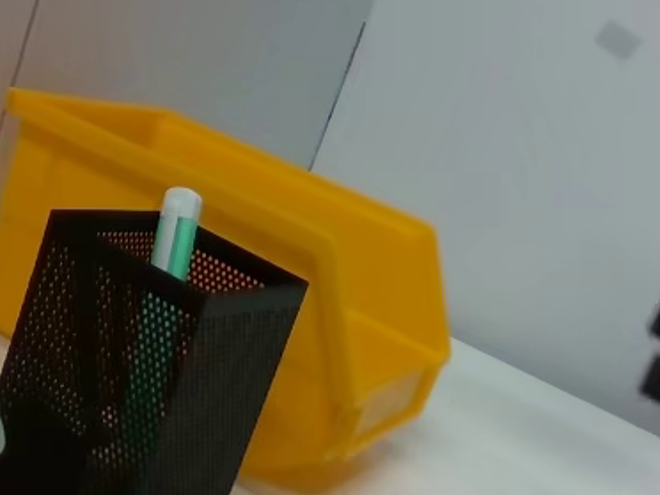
[request] Depth reading at pixel [84, 84]?
[reply] 24.3 inches.
[request] What's the difference between how far pixel [433, 412] is and how far pixel [25, 165] is from the camera?
[reply] 6.5 inches.
[request] Depth-wise, which is further back, pixel [336, 424] or pixel [577, 226]?
[reply] Pixel [577, 226].
[request] What distance is pixel [581, 272] from the camera at?
[reply] 34.5 inches.
[request] what's the real distance pixel [581, 272] to pixel [577, 226]
[reply] 1.5 inches.
[request] What's the depth to pixel [611, 91]?
[reply] 33.7 inches.
[request] What is the Euclidean distance between pixel [25, 165] and pixel [433, 412]?
[reply] 12.0 inches.
